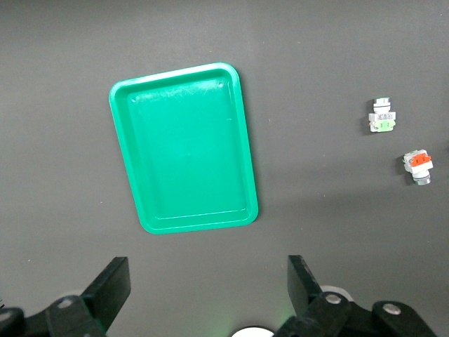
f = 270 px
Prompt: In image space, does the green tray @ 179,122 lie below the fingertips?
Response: no

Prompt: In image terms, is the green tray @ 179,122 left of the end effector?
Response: yes

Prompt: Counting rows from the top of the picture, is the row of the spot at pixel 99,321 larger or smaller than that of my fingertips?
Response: larger

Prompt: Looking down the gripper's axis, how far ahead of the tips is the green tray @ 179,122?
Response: 41.8 centimeters

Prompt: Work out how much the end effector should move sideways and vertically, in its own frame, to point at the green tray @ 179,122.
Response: 8.8 centimeters to the left, 12.9 centimeters up

